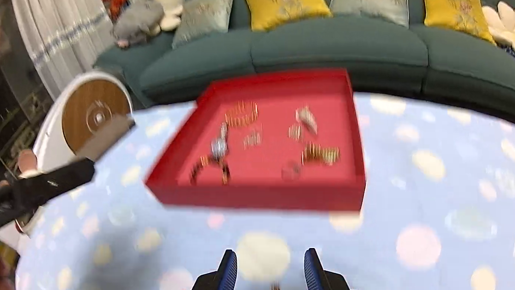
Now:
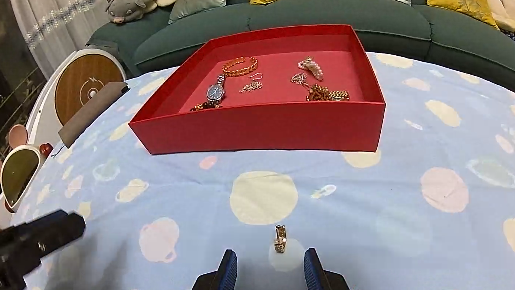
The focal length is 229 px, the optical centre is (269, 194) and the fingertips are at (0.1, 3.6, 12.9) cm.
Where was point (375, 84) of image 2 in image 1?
[360, 156]
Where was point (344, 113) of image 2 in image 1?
[331, 188]
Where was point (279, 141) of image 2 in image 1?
[276, 203]
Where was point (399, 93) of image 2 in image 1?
[388, 145]
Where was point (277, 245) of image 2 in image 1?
out of view
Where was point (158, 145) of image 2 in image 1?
[170, 200]
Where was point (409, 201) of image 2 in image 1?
[384, 259]
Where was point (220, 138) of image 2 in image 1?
[225, 200]
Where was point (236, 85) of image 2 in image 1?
[239, 138]
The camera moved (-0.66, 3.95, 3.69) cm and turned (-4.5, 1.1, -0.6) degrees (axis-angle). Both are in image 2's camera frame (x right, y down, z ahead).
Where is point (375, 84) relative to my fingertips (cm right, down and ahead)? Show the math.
Match in image 1: (360, 156)
Lens distortion: too large to triangulate
Depth ≈ 15.9 cm
Right of the camera ≈ 8.8 cm
Down from the camera ≈ -9.1 cm
From the fingertips = (right, down, depth) - fingertips = (8.8, -9.1, 15.9) - (0.1, 3.6, 12.9) = (8.7, -12.7, 3.0) cm
If I closed now, would that point be between the fingertips? no
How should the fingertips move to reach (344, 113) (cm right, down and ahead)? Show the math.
Match in image 1: (331, 188)
Lens distortion: too large to triangulate
Depth ≈ 15.1 cm
Right of the camera ≈ 5.4 cm
Down from the camera ≈ -5.9 cm
From the fingertips = (right, down, depth) - fingertips = (5.4, -5.9, 15.1) - (0.1, 3.6, 12.9) = (5.3, -9.5, 2.2) cm
If I closed now, would that point be between the fingertips? no
